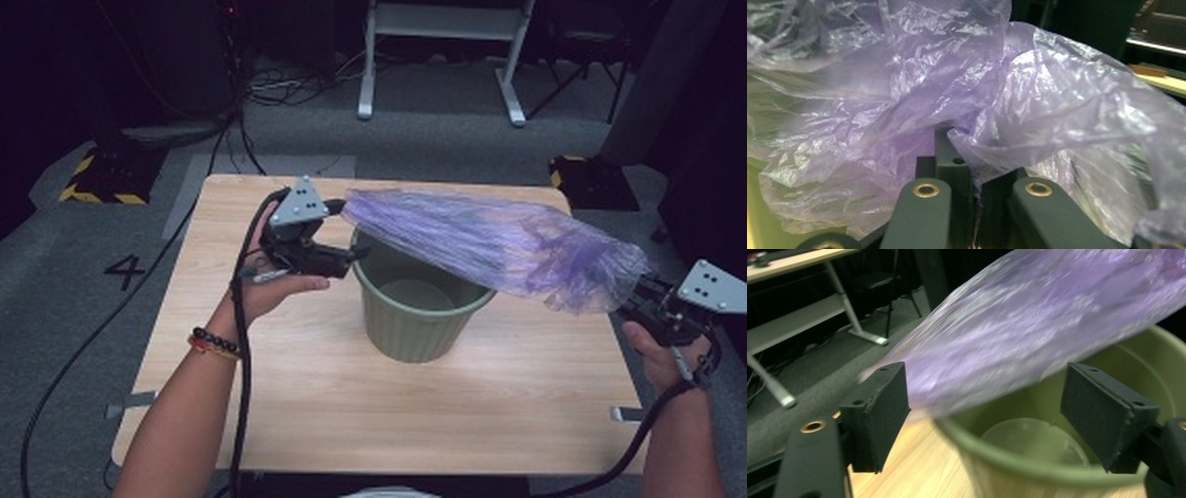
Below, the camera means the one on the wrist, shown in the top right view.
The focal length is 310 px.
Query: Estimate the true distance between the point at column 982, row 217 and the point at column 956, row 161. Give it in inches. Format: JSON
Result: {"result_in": 0.6}
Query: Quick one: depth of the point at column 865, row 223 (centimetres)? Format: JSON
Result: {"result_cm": 11.5}
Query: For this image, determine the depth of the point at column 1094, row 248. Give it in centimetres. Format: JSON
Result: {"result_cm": 5.6}
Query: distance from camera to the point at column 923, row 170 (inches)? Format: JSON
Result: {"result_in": 3.4}
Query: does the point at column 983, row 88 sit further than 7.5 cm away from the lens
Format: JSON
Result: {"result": true}
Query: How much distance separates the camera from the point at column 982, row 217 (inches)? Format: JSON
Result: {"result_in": 3.3}
